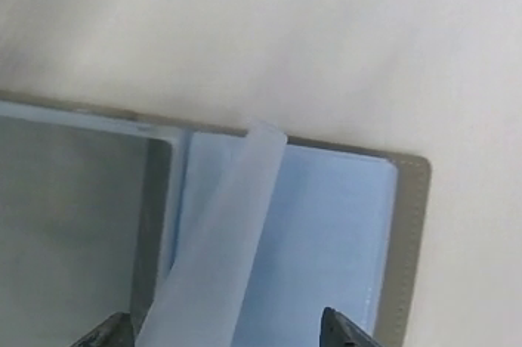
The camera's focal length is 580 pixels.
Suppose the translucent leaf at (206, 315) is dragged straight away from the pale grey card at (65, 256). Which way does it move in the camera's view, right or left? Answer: Right.
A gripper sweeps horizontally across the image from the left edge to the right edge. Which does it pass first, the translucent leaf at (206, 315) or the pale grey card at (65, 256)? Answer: The pale grey card.
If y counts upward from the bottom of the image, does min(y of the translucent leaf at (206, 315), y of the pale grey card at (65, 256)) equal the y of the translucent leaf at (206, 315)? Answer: Yes.
